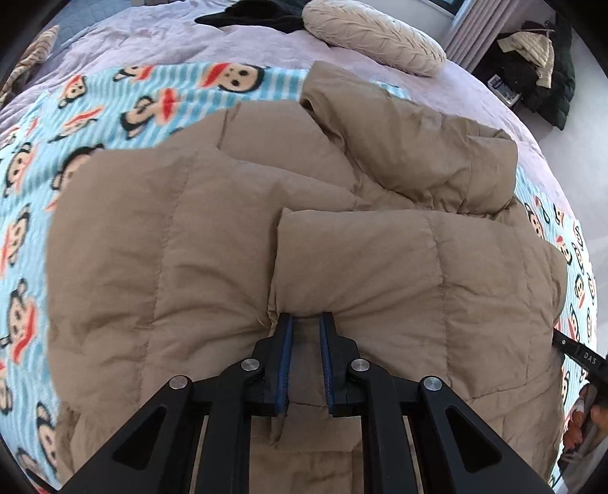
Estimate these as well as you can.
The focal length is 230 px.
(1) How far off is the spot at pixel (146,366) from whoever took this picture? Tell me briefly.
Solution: Close to 0.081m.
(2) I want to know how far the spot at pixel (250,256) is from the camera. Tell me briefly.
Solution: Close to 0.107m.
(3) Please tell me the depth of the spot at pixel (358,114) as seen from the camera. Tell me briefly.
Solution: Roughly 0.140m.
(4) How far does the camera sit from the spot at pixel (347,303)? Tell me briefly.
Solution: Looks like 0.106m.
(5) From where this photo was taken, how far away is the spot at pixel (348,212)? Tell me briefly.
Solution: Looks like 0.120m.
